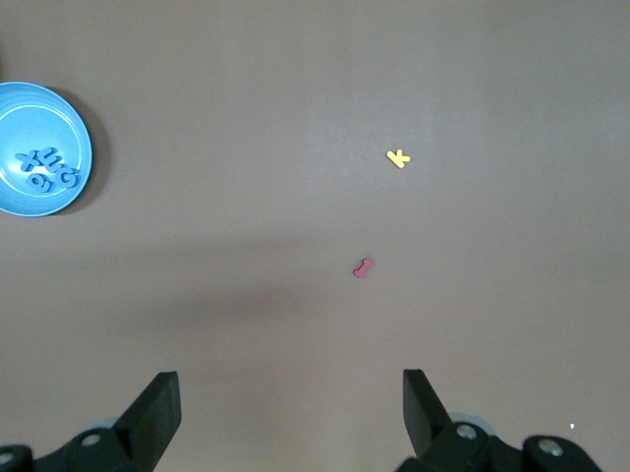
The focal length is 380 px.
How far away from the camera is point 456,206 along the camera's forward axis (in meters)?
0.612

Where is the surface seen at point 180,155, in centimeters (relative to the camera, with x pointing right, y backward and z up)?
(-21.3, -59.4, 12.8)

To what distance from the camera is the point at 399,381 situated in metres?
0.650

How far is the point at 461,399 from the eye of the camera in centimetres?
65.7

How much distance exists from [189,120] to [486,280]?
0.543 m

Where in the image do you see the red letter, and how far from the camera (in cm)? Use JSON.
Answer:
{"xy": [364, 268], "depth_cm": 61.7}

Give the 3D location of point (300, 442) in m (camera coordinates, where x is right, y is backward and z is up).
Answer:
(-0.028, -0.662, -0.358)

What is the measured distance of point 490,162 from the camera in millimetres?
603

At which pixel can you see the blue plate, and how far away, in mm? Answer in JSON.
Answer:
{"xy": [39, 109], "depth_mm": 576}

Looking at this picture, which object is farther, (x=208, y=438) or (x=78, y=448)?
(x=208, y=438)

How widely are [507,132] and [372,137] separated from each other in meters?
0.214

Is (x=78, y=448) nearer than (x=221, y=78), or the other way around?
(x=78, y=448)

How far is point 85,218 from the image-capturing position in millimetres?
605

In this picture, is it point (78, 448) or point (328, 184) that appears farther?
point (328, 184)

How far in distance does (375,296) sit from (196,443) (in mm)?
405

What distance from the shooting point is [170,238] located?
24.05 inches

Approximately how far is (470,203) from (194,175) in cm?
44.1

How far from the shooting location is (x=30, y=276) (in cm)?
61.5

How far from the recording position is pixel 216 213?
0.607 metres
